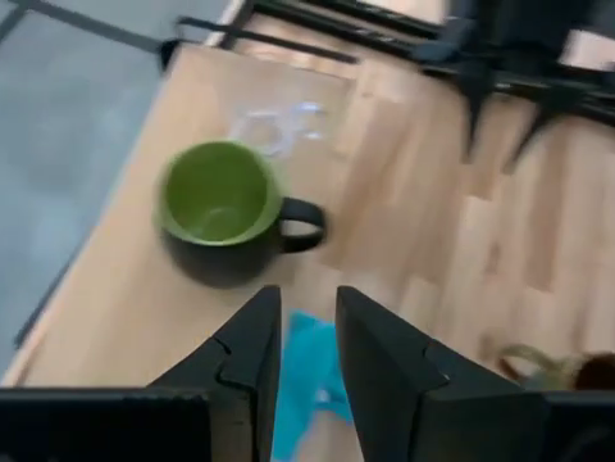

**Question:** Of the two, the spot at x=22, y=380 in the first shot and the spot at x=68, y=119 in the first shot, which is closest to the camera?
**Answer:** The spot at x=22, y=380 in the first shot is the nearer one.

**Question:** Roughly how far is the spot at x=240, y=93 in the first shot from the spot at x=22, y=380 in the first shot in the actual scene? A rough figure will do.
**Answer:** Close to 38 cm.

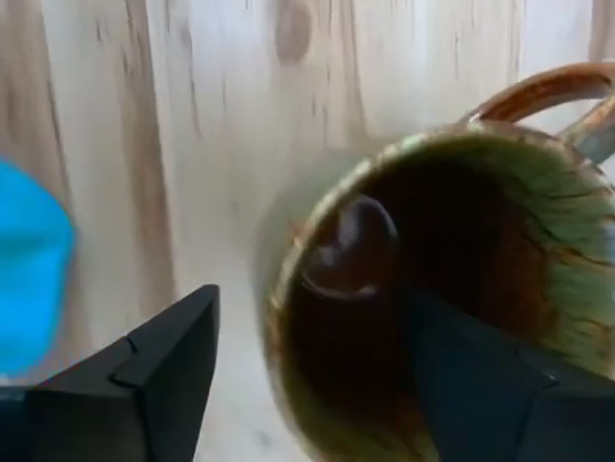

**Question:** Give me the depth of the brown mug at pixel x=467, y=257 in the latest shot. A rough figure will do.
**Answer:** 16 cm.

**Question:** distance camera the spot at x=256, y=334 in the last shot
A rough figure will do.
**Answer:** 22 cm from the camera.

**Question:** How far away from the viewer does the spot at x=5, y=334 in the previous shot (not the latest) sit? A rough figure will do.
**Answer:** Depth: 115 cm.

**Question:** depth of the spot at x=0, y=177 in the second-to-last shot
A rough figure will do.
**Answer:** Looks like 129 cm.

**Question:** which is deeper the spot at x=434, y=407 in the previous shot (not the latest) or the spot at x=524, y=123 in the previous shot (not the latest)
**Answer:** The spot at x=524, y=123 in the previous shot (not the latest) is farther.

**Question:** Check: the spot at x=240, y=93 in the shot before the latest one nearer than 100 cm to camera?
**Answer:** Yes

